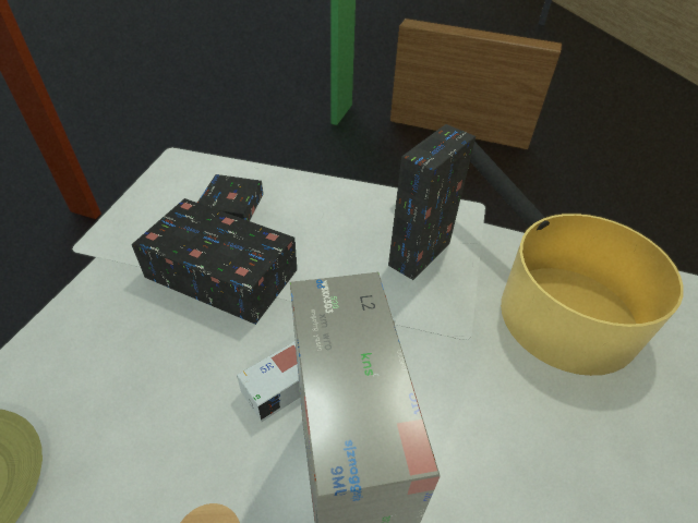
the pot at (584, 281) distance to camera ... 63.8cm.
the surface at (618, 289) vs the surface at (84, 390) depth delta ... 10.3cm.
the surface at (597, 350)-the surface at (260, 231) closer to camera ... The surface at (597, 350).
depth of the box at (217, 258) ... 56.9cm.
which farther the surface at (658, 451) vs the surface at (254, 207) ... The surface at (254, 207).
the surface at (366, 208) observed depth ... 73.5cm.
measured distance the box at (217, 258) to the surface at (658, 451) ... 50.9cm.
